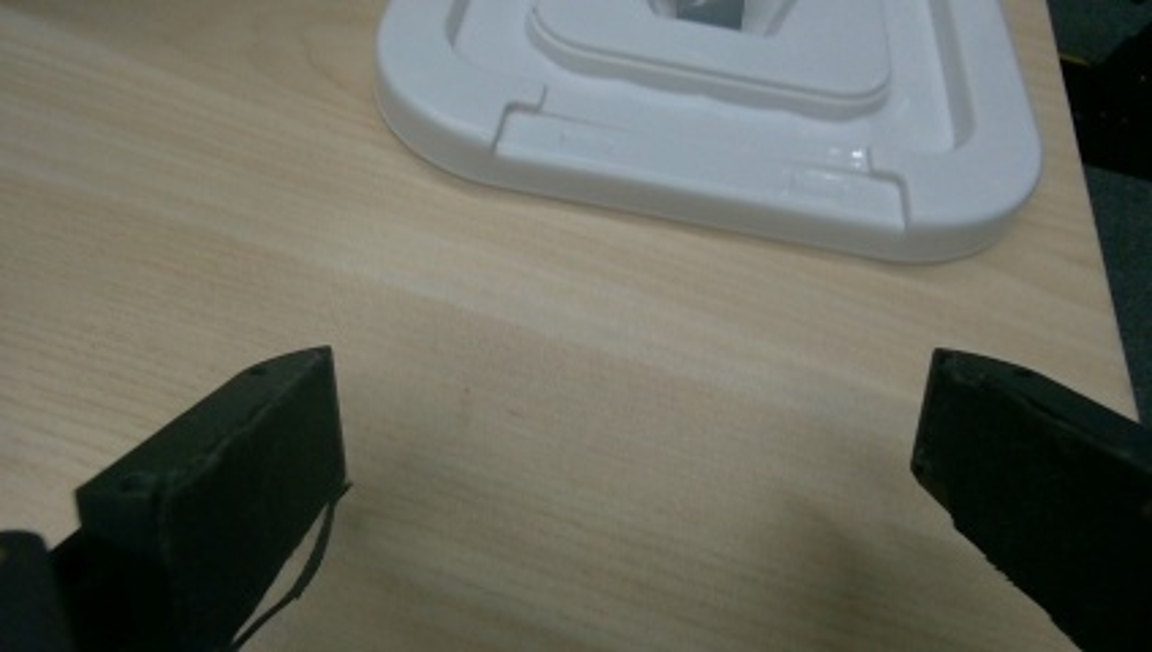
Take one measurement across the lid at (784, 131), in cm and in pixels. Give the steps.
Actual span ≈ 16.0 cm
Opposite edges: (395, 131), (1036, 131)
Span in pixels = 1036 - 395 = 641 px
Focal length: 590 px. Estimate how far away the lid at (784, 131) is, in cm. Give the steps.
Depth = focal length * actual span / span in pixels = 590 * 16.0 / 641 = 14.7 cm
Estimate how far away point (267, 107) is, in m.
0.145
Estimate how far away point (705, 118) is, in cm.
14.8
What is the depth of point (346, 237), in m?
0.128
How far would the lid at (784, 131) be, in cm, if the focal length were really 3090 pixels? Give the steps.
Depth = focal length * actual span / span in pixels = 3090 * 16.0 / 641 = 77.1 cm
